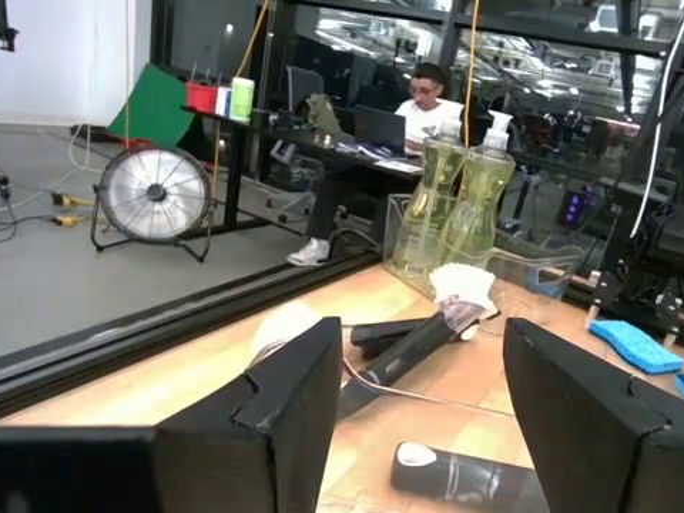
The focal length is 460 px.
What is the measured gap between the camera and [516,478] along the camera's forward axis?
0.987 ft

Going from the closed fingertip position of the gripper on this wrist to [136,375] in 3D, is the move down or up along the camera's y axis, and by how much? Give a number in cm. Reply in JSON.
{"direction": "down", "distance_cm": 7.1}

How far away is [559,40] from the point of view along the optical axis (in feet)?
10.322

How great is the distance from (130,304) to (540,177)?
104.48 inches

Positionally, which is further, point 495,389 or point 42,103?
point 42,103

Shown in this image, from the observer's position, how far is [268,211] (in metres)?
4.031

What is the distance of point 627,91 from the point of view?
2.995 meters

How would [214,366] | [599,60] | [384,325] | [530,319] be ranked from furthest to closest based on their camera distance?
[599,60] → [530,319] → [384,325] → [214,366]

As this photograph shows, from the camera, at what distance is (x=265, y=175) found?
15.434 feet

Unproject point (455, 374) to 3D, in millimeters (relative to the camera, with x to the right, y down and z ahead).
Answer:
(111, 115, 441)

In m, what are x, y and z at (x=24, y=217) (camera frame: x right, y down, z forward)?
(-1.963, -0.243, 3.034)

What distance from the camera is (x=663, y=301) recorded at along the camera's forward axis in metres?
0.644

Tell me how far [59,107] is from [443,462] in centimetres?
581.7

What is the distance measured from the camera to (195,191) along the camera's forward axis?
2936 millimetres

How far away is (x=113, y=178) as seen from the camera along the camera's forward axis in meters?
2.815

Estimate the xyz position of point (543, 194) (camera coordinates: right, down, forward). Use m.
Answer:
(1.418, -0.436, 3.128)

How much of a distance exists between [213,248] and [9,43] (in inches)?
69.69

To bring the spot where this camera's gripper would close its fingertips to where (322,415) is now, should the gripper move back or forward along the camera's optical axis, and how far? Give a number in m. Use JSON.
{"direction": "back", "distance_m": 0.021}

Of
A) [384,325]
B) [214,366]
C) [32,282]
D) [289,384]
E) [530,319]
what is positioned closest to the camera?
[289,384]

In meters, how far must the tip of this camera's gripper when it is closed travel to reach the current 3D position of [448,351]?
0.394

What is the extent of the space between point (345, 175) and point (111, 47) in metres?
3.866

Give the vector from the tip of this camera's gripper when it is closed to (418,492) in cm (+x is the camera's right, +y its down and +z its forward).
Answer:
(3.0, 13.5, 19.0)

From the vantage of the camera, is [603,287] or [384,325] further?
[603,287]

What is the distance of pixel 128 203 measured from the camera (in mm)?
2837

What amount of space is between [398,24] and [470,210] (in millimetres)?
3620

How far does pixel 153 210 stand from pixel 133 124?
99.02 inches

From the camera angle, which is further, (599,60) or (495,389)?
(599,60)
